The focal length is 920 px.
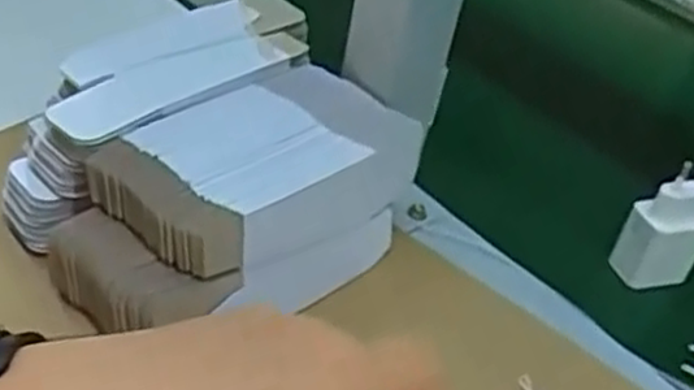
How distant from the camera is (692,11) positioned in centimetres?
85.9

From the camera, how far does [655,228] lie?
0.522 m

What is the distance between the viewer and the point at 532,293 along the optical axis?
51.1 cm

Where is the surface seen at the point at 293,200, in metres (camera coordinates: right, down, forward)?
(-0.026, 0.003, 0.424)

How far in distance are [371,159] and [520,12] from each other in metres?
0.423

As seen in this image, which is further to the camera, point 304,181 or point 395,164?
point 395,164

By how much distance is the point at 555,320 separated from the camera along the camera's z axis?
50.8cm

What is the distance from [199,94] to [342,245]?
0.106 m

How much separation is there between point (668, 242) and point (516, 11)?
35.7 centimetres

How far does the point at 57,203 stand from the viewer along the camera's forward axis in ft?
1.451

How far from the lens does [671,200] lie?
0.522 m

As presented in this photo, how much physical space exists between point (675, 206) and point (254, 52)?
9.65 inches

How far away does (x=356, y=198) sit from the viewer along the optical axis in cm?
46.2

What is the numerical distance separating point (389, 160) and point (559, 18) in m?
0.429

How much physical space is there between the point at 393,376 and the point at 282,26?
299 millimetres

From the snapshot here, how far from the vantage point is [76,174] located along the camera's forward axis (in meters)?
0.435

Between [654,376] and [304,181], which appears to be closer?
[304,181]

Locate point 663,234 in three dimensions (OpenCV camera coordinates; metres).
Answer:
(0.171, 0.022, 0.522)

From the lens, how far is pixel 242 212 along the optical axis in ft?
1.314

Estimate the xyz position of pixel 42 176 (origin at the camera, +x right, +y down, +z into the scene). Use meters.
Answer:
(-0.154, -0.010, 0.448)
